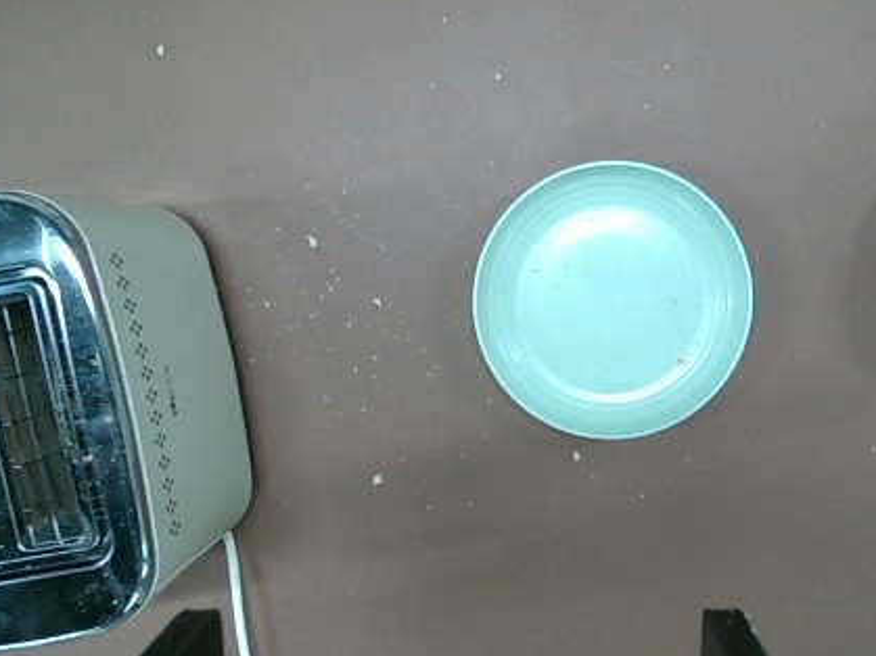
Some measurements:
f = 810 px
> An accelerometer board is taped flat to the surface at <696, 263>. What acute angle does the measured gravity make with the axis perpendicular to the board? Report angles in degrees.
14
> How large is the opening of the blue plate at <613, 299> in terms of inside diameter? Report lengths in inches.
7
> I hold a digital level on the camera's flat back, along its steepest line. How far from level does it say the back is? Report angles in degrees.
9
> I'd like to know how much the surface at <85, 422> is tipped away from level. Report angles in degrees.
9
